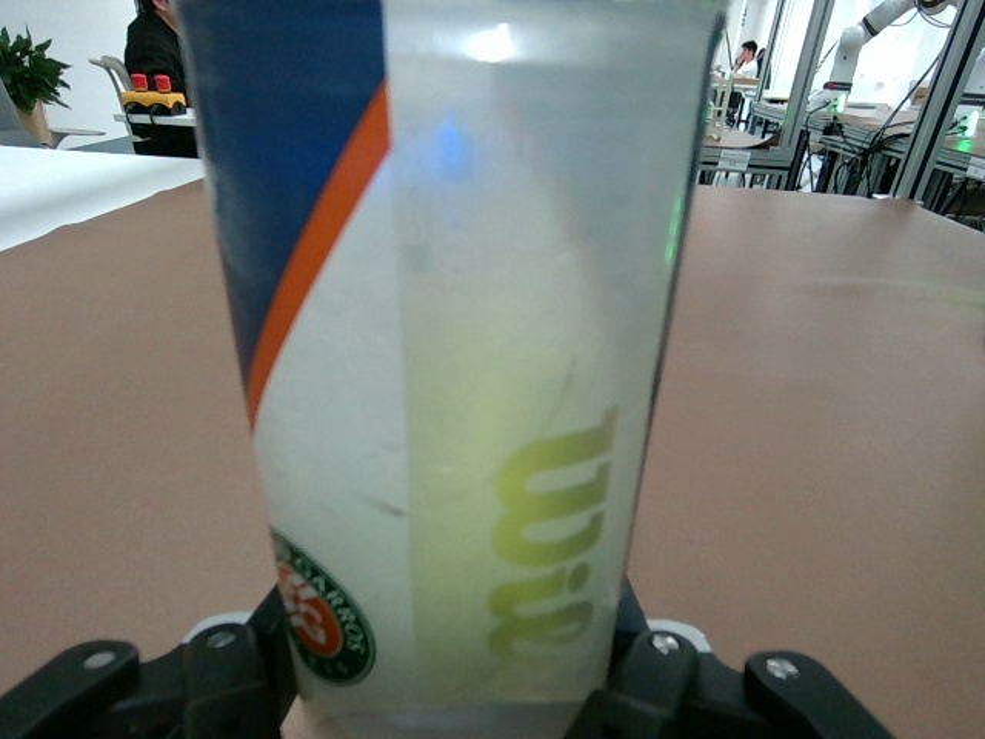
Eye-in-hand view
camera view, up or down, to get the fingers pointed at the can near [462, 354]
Up

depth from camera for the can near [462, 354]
7.7 cm

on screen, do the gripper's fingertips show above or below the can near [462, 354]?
Below

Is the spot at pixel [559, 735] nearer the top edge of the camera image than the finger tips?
No

